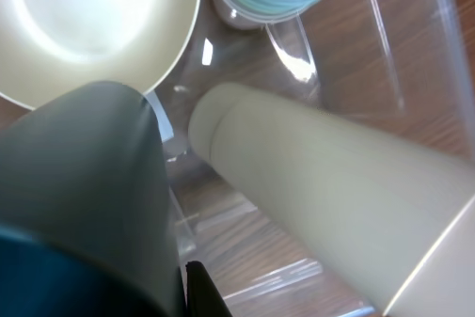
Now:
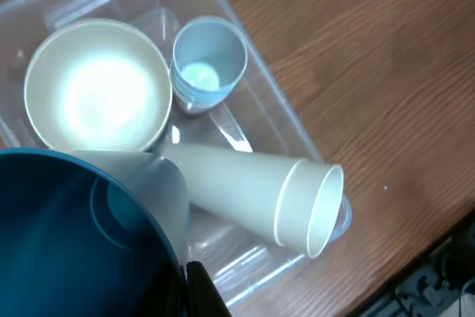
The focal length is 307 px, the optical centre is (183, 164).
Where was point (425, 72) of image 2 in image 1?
out of view
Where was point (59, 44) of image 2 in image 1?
out of view
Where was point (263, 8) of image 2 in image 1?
out of view
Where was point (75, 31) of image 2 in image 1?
out of view
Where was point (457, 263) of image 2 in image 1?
out of view
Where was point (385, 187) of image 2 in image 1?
out of view
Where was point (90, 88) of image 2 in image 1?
out of view
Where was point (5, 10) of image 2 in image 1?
out of view
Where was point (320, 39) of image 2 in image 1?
out of view
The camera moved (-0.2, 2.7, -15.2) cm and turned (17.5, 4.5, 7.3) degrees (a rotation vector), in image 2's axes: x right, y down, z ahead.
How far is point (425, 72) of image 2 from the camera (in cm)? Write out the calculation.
Match in image 1: out of view, so can't triangulate
Depth: about 48.2 cm
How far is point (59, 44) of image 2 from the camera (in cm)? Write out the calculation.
Match in image 1: out of view, so can't triangulate
Depth: about 36.1 cm
